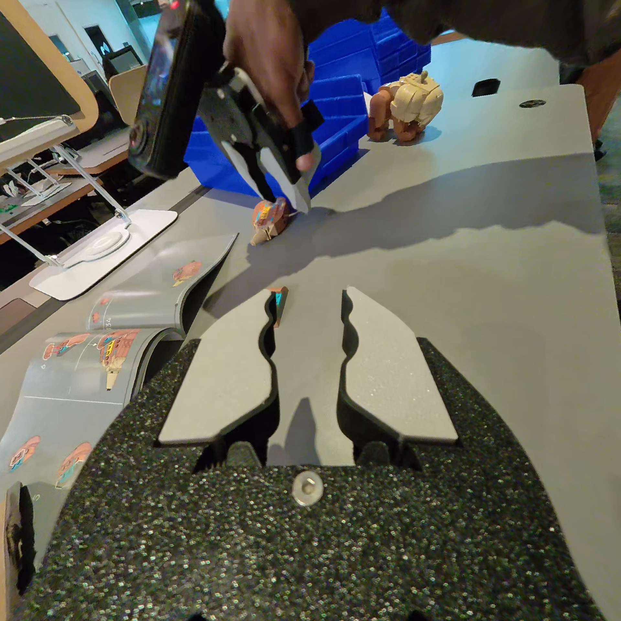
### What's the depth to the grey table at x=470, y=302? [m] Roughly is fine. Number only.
0.21

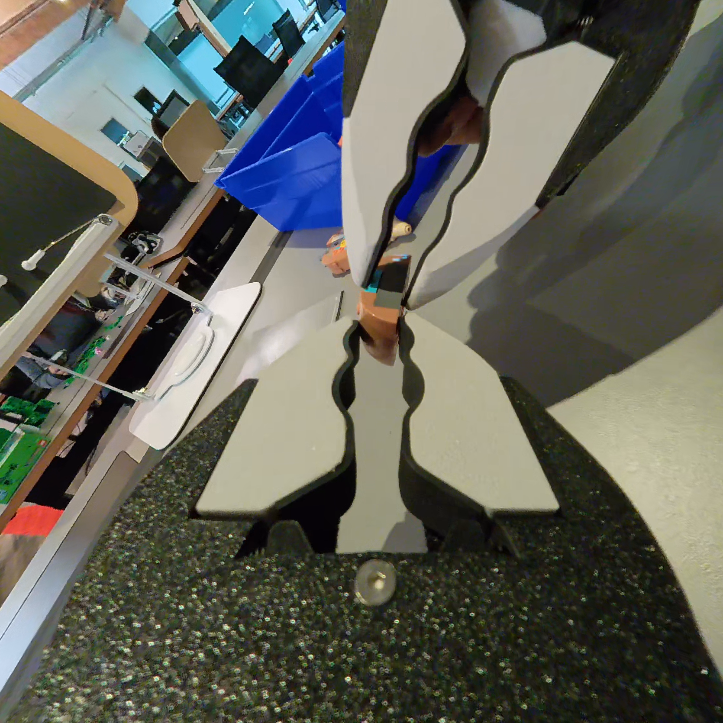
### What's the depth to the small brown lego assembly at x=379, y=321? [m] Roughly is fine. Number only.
0.12

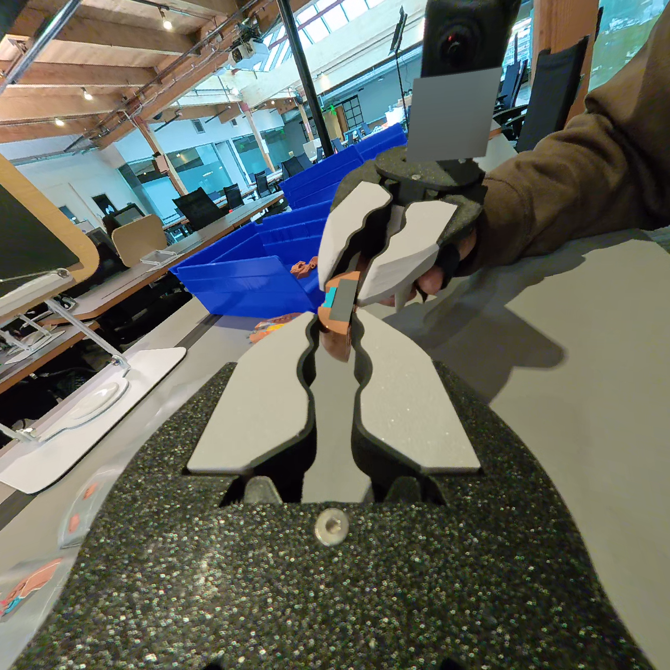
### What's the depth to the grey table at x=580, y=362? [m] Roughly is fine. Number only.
0.20

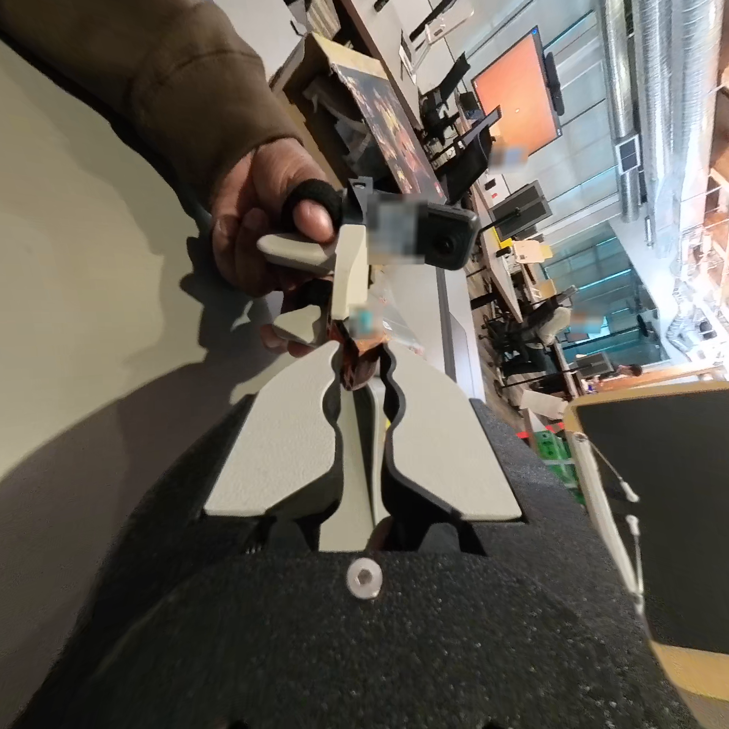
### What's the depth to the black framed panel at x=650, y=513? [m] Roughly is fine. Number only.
0.39

